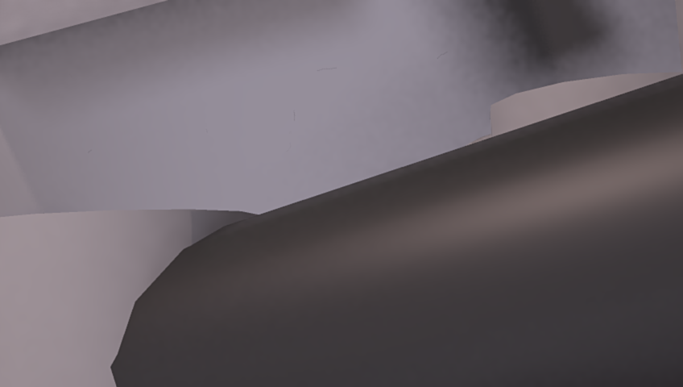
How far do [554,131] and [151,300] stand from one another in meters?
0.127

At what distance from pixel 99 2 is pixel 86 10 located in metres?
0.013

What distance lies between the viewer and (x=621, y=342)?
0.172m

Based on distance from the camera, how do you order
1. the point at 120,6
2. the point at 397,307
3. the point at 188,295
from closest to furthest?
the point at 397,307 → the point at 188,295 → the point at 120,6

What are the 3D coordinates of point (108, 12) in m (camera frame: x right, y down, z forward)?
(-0.164, -0.127, 0.533)

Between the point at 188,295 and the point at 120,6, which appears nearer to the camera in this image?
the point at 188,295

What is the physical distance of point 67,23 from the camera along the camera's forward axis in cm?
53.1

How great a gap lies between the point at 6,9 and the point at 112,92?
8.6 cm

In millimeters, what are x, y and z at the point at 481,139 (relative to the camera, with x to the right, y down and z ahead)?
(94, -36, 510)

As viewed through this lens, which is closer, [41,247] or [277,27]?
[41,247]

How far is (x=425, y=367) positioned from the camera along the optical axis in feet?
0.619

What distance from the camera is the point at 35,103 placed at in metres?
0.531

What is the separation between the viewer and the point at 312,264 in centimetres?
20.5

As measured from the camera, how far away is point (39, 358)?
0.227 m

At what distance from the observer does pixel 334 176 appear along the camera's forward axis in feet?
1.757

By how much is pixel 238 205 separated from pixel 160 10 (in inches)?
5.92

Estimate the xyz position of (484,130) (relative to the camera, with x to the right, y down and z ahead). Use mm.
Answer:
(102, -45, 543)

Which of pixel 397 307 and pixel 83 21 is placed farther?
pixel 83 21

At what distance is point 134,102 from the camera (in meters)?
0.534

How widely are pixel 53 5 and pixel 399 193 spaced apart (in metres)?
0.374

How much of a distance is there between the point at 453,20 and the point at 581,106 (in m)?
0.248

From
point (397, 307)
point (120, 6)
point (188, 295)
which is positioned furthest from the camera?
point (120, 6)

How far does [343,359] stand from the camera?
7.75 inches
